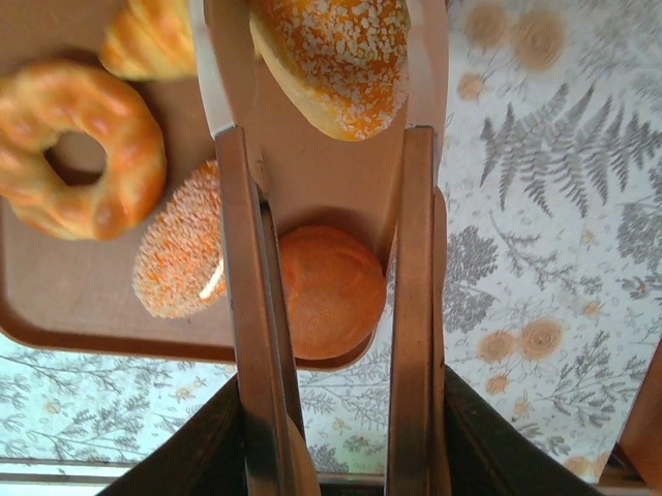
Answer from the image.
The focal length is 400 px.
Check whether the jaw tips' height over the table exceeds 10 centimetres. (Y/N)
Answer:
Y
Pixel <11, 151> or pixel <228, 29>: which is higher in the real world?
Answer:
Pixel <228, 29>
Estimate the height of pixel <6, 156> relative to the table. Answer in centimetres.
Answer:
2.8 centimetres
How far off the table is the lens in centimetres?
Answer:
28.6 centimetres
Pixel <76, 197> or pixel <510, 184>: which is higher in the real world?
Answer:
Pixel <76, 197>
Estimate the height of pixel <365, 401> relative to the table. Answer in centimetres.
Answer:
0.0 centimetres
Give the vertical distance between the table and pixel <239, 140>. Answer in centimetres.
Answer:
19.4 centimetres
